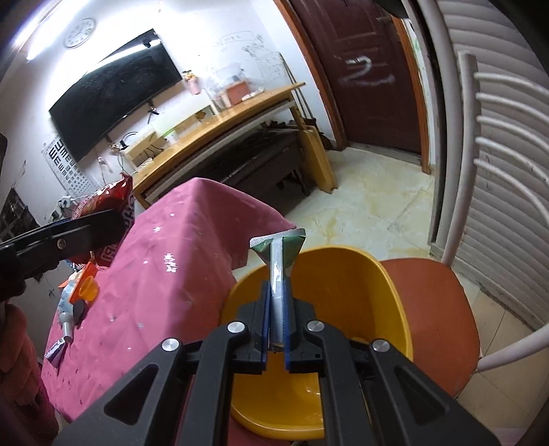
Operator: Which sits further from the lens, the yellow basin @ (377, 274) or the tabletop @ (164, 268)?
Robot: the yellow basin
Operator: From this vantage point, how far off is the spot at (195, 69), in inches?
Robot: 43.7 inches
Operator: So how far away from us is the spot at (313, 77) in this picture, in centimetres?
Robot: 133.9 centimetres
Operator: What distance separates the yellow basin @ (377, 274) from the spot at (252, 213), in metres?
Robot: 0.250 metres
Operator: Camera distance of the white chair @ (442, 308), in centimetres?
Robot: 29.5 centimetres
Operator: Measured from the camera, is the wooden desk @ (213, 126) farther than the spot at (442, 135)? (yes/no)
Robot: yes
